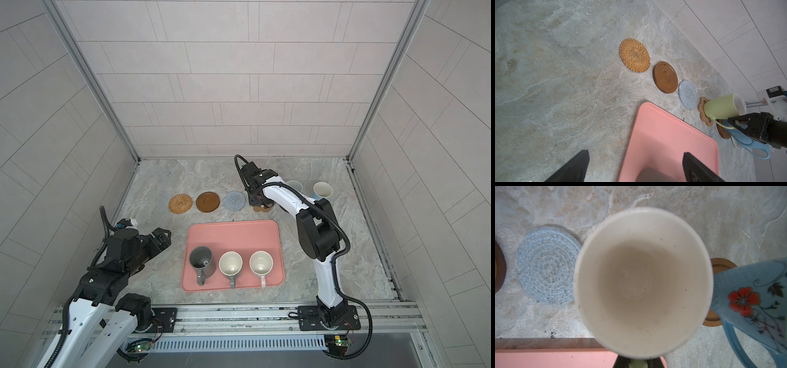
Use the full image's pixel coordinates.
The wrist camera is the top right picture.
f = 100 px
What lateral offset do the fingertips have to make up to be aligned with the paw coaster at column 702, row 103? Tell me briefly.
Probably 0.288 m right.
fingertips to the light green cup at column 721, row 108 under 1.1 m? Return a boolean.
true
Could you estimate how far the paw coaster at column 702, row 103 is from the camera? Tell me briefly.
Estimated at 0.436 m.
